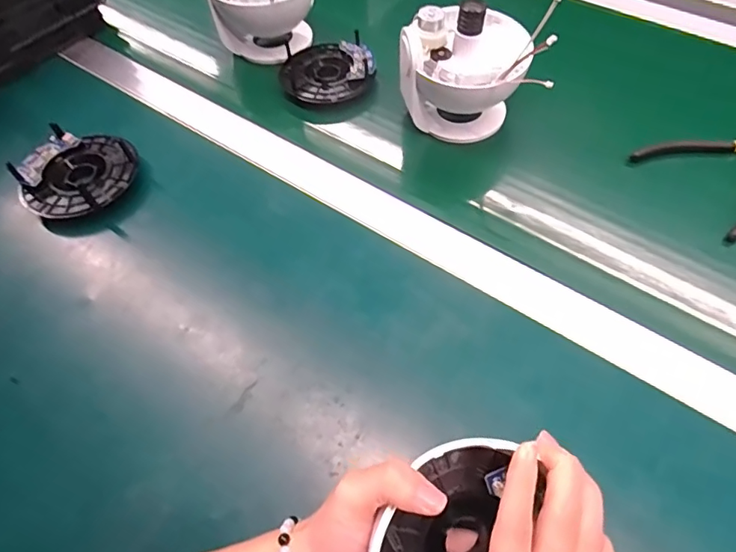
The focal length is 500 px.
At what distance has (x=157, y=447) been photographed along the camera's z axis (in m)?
0.347

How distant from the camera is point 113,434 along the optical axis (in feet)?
1.167

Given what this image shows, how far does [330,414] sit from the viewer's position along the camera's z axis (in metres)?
0.347

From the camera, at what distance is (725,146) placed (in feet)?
1.503

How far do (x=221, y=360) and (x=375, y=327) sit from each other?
117 millimetres

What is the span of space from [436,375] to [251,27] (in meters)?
0.452

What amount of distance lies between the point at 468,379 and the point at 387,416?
0.207 feet

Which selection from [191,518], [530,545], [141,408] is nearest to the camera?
[530,545]

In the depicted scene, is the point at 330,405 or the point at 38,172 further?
the point at 38,172

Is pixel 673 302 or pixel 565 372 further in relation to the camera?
pixel 673 302

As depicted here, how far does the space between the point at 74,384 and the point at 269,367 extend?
0.142 m

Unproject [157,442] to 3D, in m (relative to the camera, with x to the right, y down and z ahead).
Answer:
(-0.144, 0.114, 0.350)

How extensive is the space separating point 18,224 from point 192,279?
0.188 metres

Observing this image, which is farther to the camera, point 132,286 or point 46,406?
point 132,286

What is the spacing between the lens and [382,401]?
35.0cm

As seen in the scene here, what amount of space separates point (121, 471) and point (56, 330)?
13.4cm

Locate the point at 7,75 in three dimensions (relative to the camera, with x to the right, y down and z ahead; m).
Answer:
(-0.394, -0.219, 0.568)

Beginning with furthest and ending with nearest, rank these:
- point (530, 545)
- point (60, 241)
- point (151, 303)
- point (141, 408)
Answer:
point (60, 241) → point (151, 303) → point (141, 408) → point (530, 545)

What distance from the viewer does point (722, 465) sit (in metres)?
0.304

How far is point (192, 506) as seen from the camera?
322mm

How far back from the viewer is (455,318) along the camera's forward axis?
380mm

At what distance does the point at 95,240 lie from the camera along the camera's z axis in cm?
45.6

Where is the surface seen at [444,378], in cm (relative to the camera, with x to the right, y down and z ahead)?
(5.5, 7.3, 35.5)
